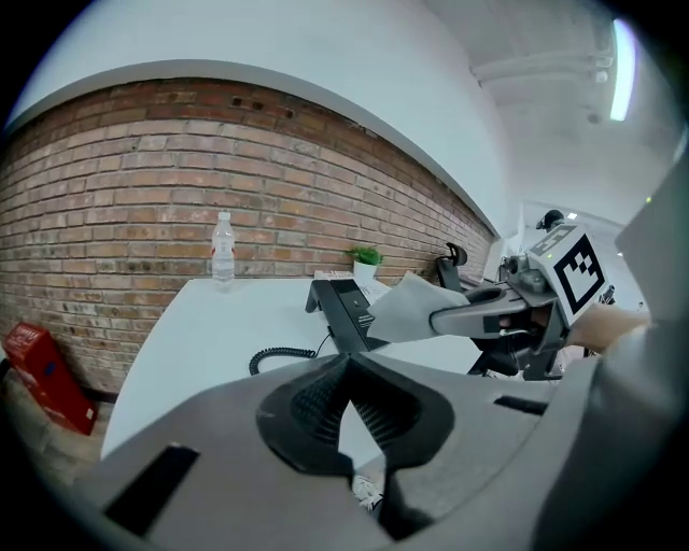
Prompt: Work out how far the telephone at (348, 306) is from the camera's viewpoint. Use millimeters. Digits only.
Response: 347

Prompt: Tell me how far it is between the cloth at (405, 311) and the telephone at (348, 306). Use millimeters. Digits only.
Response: 171

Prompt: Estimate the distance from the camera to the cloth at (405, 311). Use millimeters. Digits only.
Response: 192

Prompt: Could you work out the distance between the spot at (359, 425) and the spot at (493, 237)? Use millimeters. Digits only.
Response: 3105

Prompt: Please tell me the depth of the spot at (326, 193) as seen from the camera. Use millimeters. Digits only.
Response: 611

